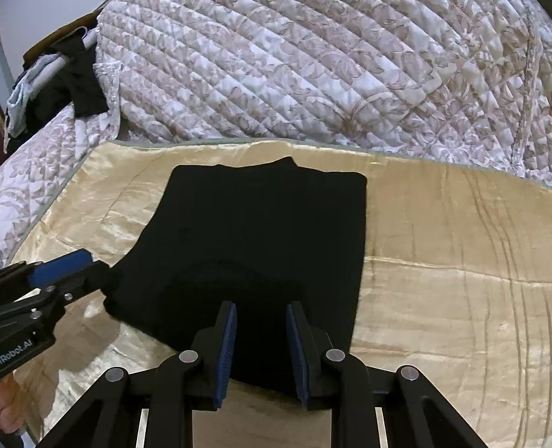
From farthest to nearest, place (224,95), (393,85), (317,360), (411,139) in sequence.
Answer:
1. (224,95)
2. (411,139)
3. (393,85)
4. (317,360)

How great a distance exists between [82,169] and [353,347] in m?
0.521

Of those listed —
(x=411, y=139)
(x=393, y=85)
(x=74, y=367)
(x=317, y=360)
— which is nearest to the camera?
(x=317, y=360)

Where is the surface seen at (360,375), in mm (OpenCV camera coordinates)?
(27, 46, 63)

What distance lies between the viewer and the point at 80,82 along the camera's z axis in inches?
14.03

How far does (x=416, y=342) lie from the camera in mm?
128

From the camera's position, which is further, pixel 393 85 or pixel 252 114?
pixel 252 114

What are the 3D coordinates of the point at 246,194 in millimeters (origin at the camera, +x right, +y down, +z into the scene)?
(-25, -26, 216)

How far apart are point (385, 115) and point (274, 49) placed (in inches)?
7.40

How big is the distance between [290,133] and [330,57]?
0.135 metres

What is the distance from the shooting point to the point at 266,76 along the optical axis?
0.327 meters

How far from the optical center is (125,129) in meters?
0.433

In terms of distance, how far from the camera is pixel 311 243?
0.173 metres

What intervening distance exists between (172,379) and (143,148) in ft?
1.501

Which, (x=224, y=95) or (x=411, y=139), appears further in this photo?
(x=224, y=95)

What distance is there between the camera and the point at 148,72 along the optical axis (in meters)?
0.366

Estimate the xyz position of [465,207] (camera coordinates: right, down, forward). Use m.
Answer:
(0.197, -0.022, 0.201)

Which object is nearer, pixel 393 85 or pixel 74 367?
pixel 74 367

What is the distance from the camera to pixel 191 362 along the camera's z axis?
0.223ft

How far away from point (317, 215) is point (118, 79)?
49.7 cm

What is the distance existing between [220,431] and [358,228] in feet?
0.549

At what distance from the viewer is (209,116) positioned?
38.7 cm

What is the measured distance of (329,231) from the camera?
0.582ft
